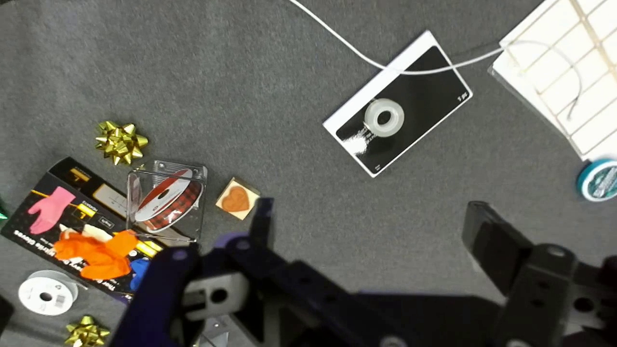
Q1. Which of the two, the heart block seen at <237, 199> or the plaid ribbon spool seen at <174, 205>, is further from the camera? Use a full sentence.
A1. Of the heart block seen at <237, 199> and the plaid ribbon spool seen at <174, 205>, the more remote from the camera is the heart block.

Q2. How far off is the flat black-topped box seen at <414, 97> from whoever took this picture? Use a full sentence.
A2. The flat black-topped box seen at <414, 97> is at a depth of 51.7 cm.

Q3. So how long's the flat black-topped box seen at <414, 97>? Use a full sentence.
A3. The object referred to as the flat black-topped box seen at <414, 97> is roughly 19.4 cm long.

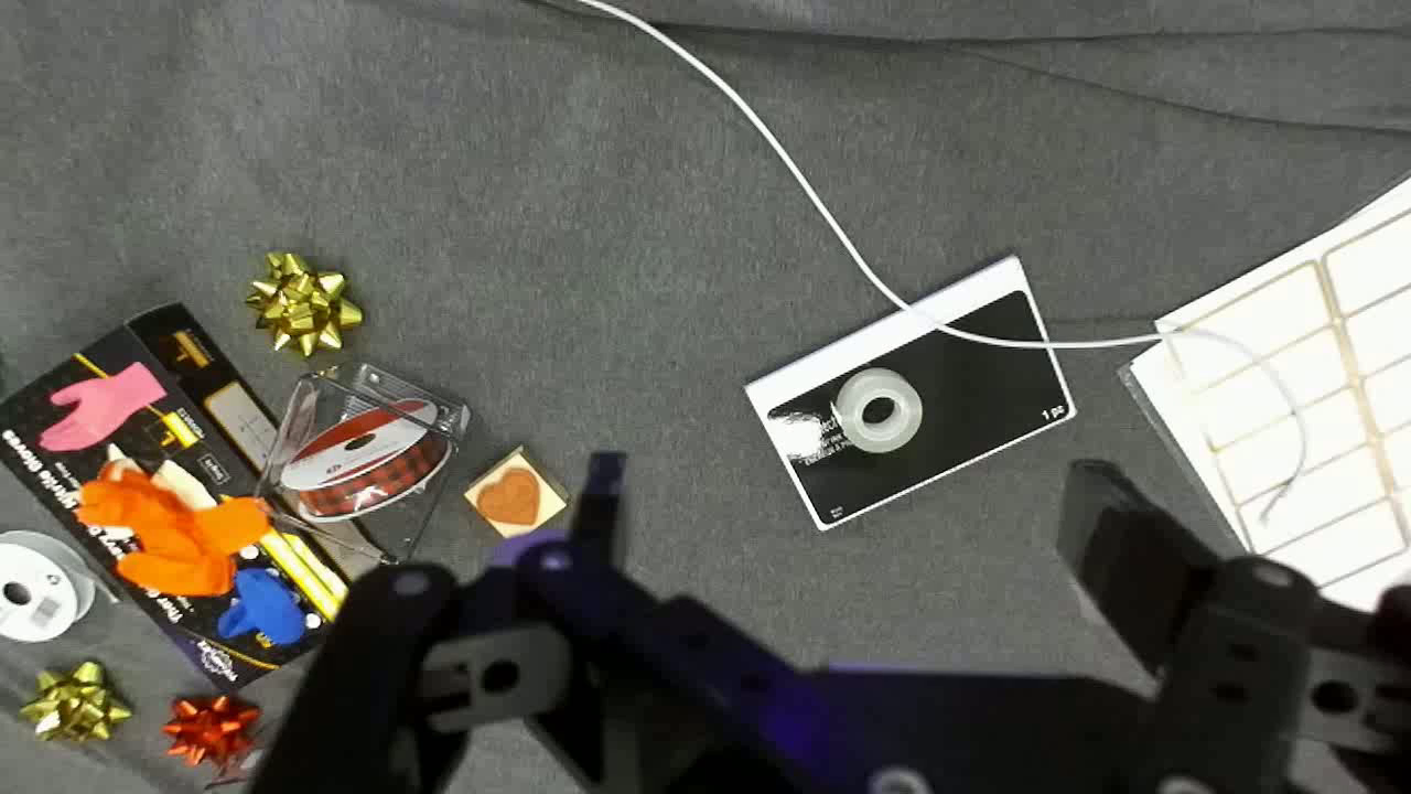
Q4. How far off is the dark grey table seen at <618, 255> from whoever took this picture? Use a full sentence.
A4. The dark grey table seen at <618, 255> is at a depth of 52.6 cm.

